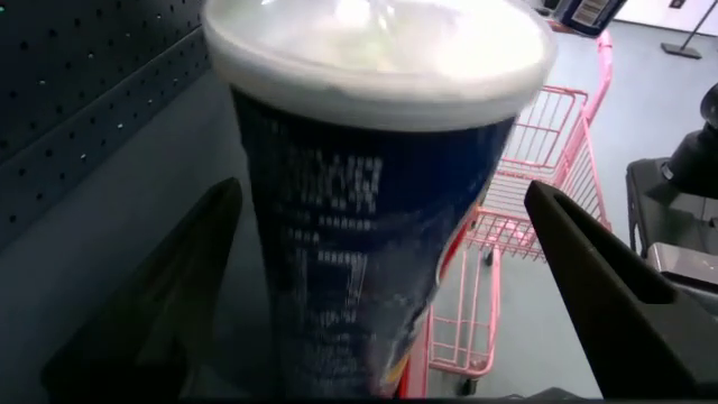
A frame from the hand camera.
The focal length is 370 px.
the spot at pixel (561, 373) or the spot at pixel (85, 248) nearer to camera
Answer in a sentence. In the depth comparison of the spot at pixel (561, 373) and the spot at pixel (85, 248), the closer one is the spot at pixel (85, 248).
Tell me how much more distant the spot at pixel (77, 218) is than the spot at pixel (260, 364). Give it in metres. Answer in a sentence. Measured from the camera, the spot at pixel (77, 218) sits behind the spot at pixel (260, 364) by 0.067 meters.
What's the range from the camera to the spot at pixel (34, 135), in metres? Answer in a sentence. The spot at pixel (34, 135) has a depth from the camera of 0.276 meters.
How far off is the spot at pixel (561, 373) from the spot at pixel (260, 364), in metres? Answer in a sentence. Measured in 3D, the distance from the spot at pixel (260, 364) to the spot at pixel (561, 373) is 1.244 meters.
What's the camera depth reading for the spot at pixel (187, 189), in metres? Answer in a sentence. The estimated depth of the spot at pixel (187, 189) from the camera is 0.318 meters.
Give the 3D distance separating the spot at pixel (34, 135) and the spot at pixel (77, 218). Give it in metres. Answer in a sentence. The distance of the spot at pixel (34, 135) from the spot at pixel (77, 218) is about 0.069 meters.
What distance is there between the spot at pixel (85, 248) and the spot at pixel (482, 370), in metres? Answer in a sentence. Taking depth into account, the spot at pixel (85, 248) and the spot at pixel (482, 370) are 1.063 meters apart.
